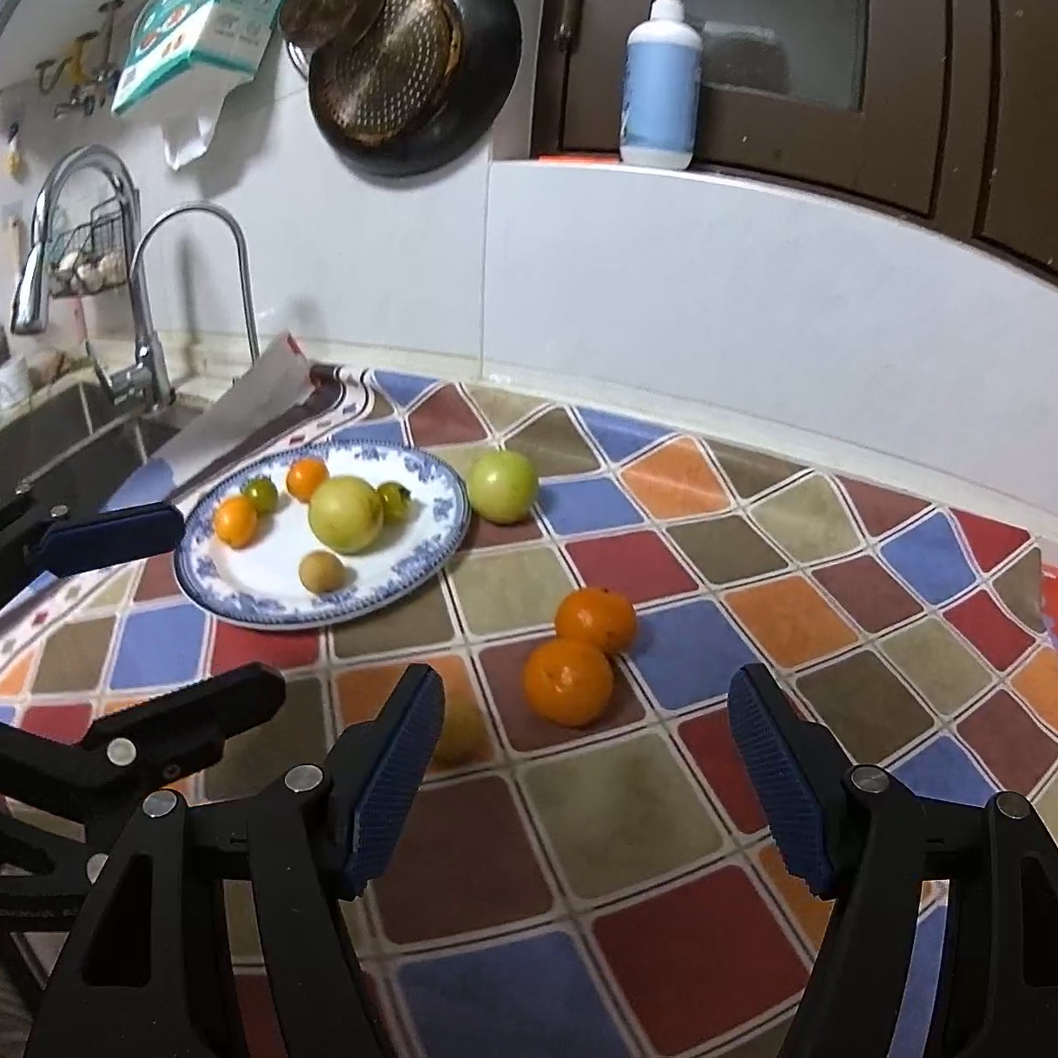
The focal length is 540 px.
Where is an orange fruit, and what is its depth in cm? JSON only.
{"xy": [566, 675], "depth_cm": 22.9}
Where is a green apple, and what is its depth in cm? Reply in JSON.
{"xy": [503, 483], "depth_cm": 34.9}
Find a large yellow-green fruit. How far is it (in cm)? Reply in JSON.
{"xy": [344, 506], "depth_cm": 30.3}
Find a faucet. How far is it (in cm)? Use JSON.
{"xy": [146, 377], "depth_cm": 51.5}
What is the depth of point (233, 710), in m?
0.10
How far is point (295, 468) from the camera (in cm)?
35.5
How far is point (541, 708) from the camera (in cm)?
23.1
